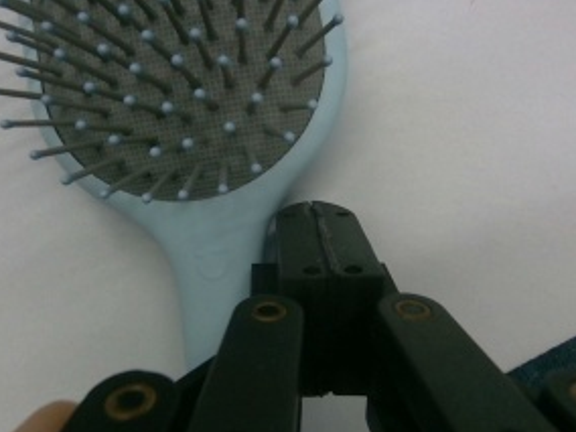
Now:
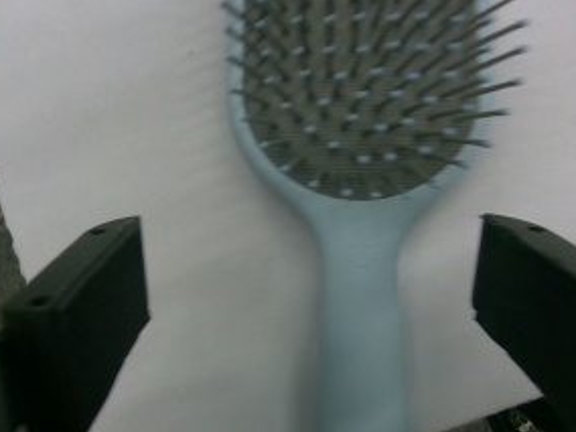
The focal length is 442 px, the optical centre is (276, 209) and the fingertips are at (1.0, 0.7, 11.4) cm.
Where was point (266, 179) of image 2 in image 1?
[99, 198]
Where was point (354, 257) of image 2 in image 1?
[204, 269]
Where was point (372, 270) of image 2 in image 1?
[227, 282]
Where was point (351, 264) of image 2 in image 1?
[202, 278]
